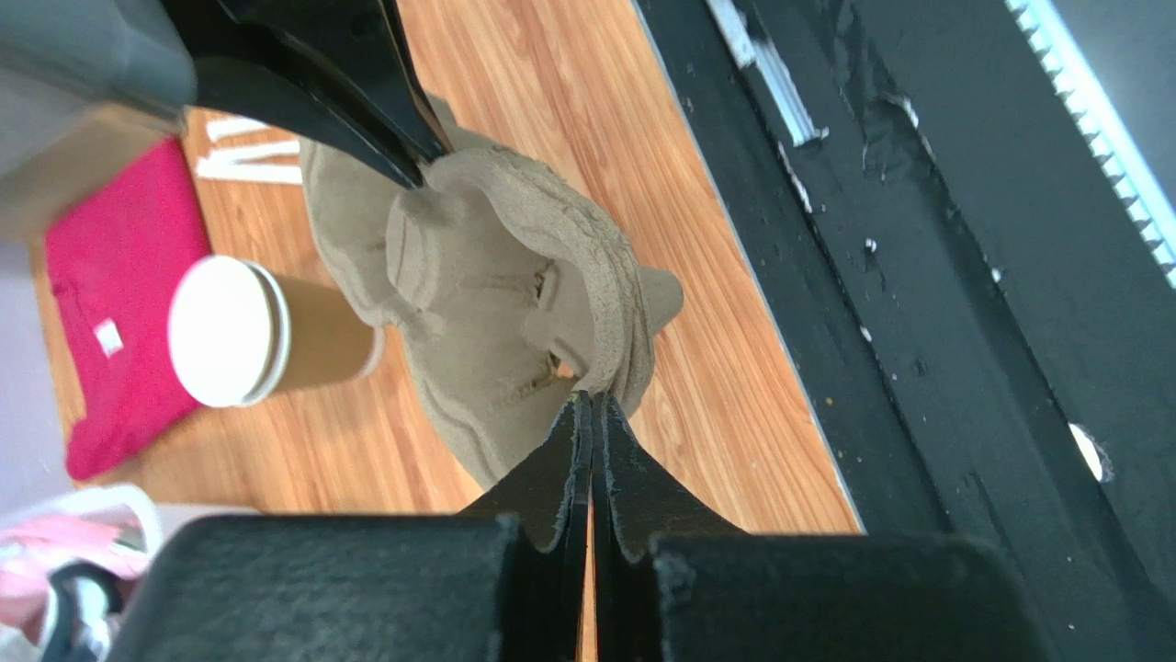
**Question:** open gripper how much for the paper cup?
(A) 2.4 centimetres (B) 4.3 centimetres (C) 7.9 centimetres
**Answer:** C

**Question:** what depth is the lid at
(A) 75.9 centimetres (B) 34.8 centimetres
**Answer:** B

